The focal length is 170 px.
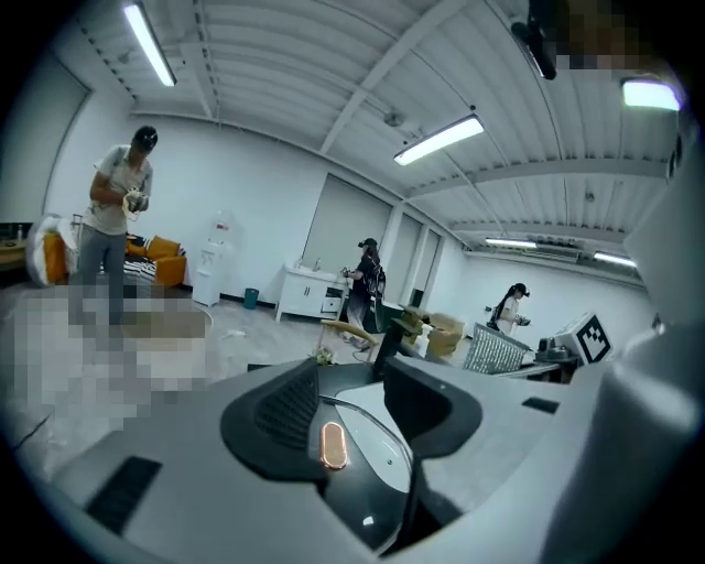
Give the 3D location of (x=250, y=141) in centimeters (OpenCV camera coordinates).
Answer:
(-162.0, -223.6, 199.0)

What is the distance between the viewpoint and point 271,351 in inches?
61.51

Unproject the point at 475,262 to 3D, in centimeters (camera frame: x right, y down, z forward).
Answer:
(397.7, -51.4, 455.2)

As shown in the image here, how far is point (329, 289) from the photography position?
2550 mm

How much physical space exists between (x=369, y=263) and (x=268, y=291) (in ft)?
5.677

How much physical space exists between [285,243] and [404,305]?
114.83 inches

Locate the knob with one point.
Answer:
[333,446]

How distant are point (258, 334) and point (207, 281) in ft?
3.477

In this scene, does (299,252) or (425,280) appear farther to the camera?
(425,280)

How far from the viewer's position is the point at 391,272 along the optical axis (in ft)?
12.151

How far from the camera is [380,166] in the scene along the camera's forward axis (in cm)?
260.0

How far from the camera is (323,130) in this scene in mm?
1986

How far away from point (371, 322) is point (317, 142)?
123.69 inches

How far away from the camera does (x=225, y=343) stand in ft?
4.559

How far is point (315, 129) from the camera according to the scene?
1.987 metres

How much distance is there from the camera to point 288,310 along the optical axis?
233.8cm

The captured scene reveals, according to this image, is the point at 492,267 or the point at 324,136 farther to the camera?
the point at 492,267
